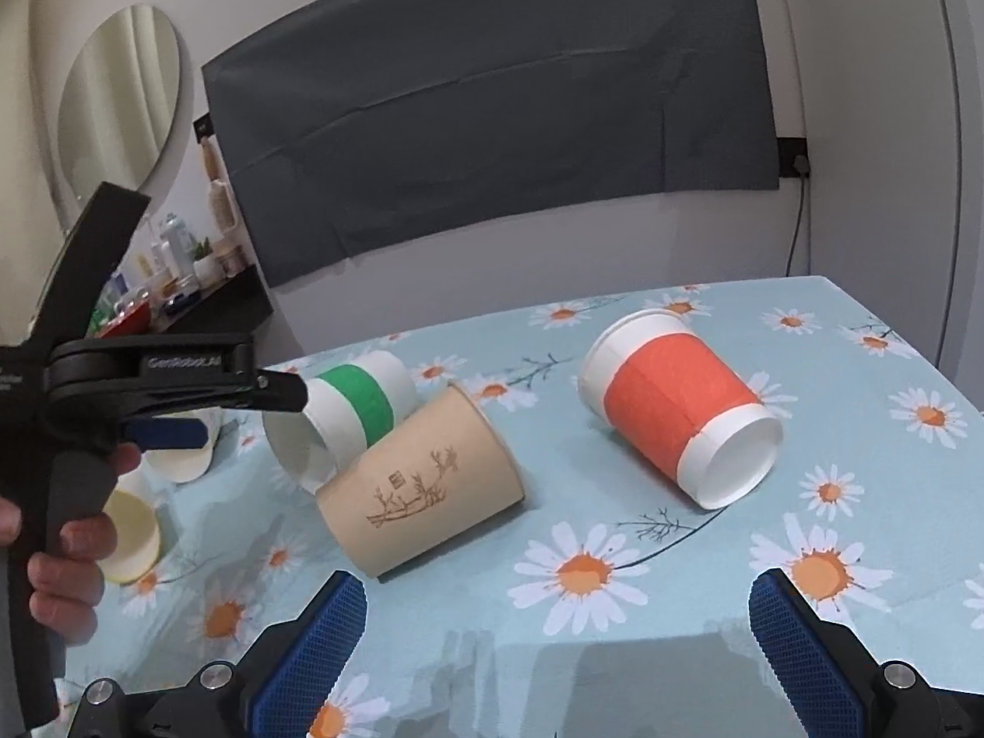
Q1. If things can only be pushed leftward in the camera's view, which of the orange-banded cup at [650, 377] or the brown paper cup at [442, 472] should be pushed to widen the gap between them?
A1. the brown paper cup

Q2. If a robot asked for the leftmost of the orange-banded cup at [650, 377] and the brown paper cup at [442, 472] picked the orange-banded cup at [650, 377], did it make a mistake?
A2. yes

